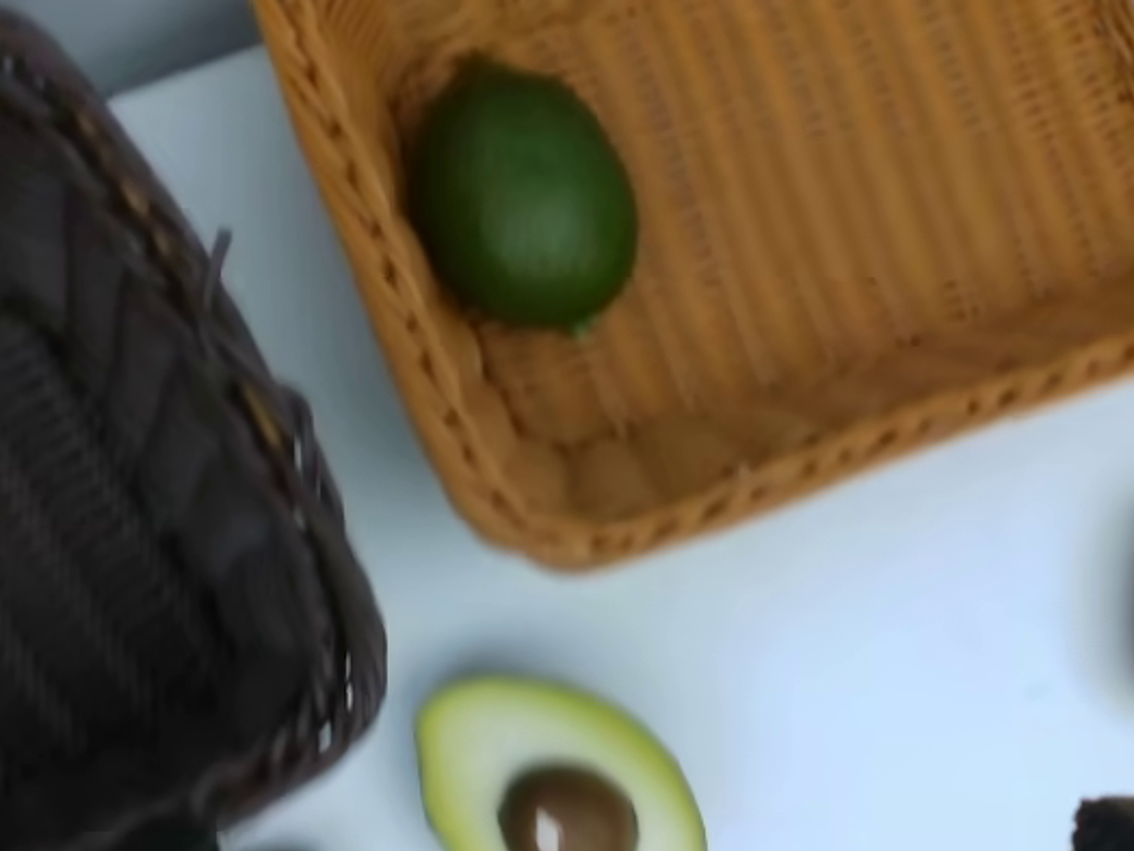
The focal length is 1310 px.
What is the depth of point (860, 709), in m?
0.419
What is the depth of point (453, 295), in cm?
36.2
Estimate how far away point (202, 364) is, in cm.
27.9
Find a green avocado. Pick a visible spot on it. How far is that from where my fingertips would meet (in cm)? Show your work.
Where the fingertips would meet: at (645, 847), depth ≈ 12.4 cm
Green avocado: at (524, 198), depth ≈ 34.2 cm
Forward = object depth - fingertip depth = 34.2 - 12.4 = 21.8 cm
Right of the fingertips ≈ -2.5 cm
Down from the fingertips ≈ -11.6 cm
Total distance = √(forward² + right² + down²) = √(21.8² + (-2.5)² + (-11.6)²) = 24.8 cm
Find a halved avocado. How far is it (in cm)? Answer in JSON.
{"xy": [563, 810], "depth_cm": 35.4}
